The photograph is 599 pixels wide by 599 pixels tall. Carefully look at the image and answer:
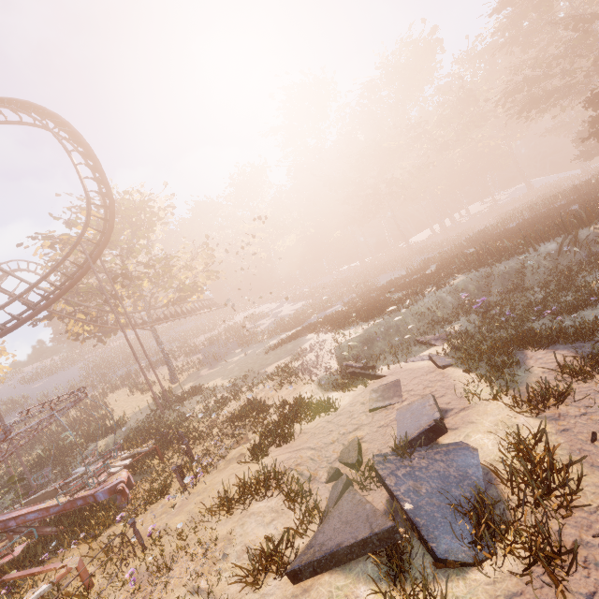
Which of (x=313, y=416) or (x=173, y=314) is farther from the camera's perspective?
(x=173, y=314)

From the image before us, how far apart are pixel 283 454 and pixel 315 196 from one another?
55793 millimetres

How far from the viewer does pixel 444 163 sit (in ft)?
253

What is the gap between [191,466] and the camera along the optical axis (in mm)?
9211

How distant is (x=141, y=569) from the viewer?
6.07m

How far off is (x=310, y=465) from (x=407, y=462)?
2.65 metres

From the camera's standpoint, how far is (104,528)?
8625 mm

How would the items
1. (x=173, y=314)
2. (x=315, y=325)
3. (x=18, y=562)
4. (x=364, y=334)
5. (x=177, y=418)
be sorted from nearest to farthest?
1. (x=18, y=562)
2. (x=364, y=334)
3. (x=177, y=418)
4. (x=315, y=325)
5. (x=173, y=314)

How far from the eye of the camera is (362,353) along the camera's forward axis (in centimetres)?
1409

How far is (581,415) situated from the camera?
517 centimetres

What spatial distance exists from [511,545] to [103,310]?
1276 inches

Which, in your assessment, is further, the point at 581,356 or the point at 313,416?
the point at 313,416

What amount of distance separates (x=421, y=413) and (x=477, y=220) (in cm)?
7299

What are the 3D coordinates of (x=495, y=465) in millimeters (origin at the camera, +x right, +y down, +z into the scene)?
(3261, 2763, 4980)

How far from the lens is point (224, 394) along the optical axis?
18109 mm

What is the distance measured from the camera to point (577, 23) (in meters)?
27.5

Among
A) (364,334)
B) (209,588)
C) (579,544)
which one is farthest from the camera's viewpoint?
(364,334)

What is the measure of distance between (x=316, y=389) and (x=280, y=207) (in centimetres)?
4934

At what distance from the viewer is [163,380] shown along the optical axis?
1305 inches

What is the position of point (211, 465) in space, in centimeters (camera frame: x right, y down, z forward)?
(-268, 504, 909)

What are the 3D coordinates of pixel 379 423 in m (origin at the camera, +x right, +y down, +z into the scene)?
(2.12, 3.29, 7.93)

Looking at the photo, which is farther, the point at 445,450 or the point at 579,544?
the point at 445,450

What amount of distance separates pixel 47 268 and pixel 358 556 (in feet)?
119
